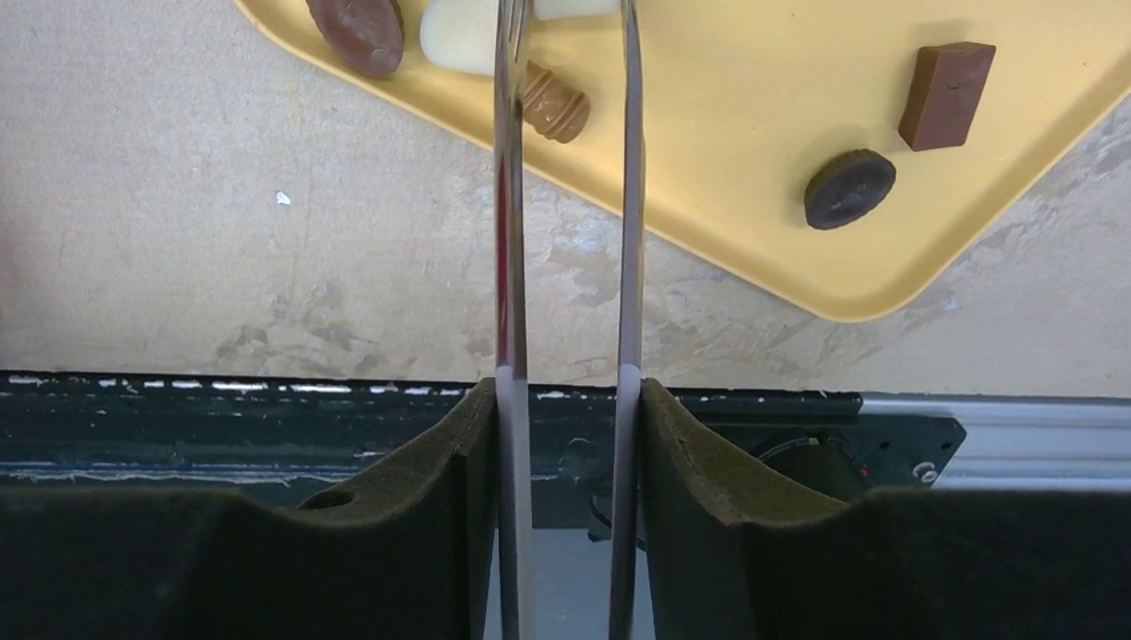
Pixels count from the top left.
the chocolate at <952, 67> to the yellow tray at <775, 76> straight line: 6 cm
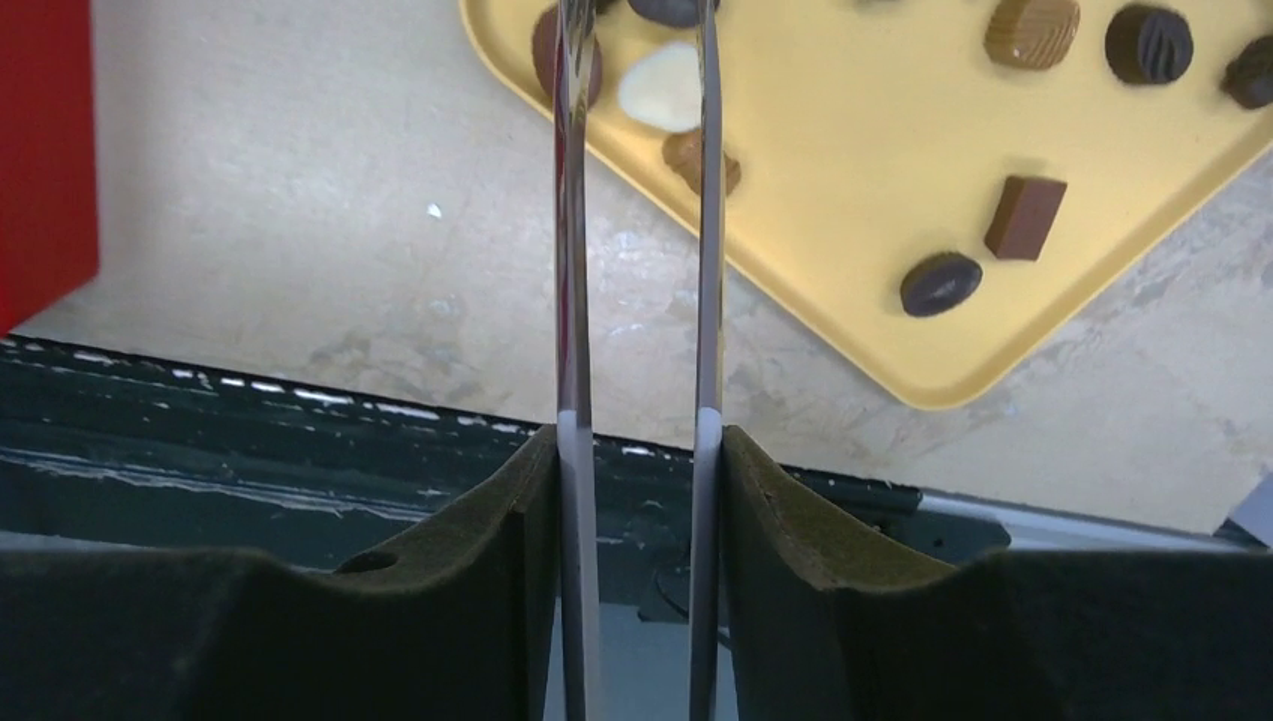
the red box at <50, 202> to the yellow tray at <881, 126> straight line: 32 cm
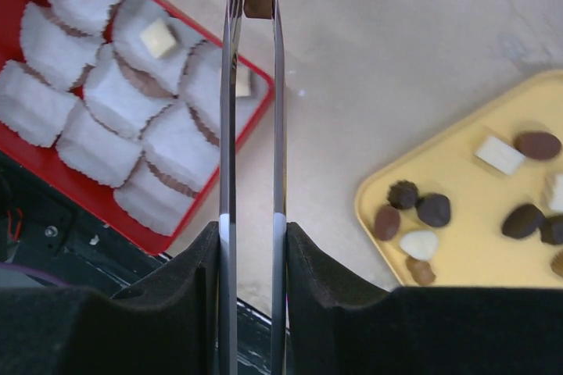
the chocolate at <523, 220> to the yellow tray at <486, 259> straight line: 5 cm
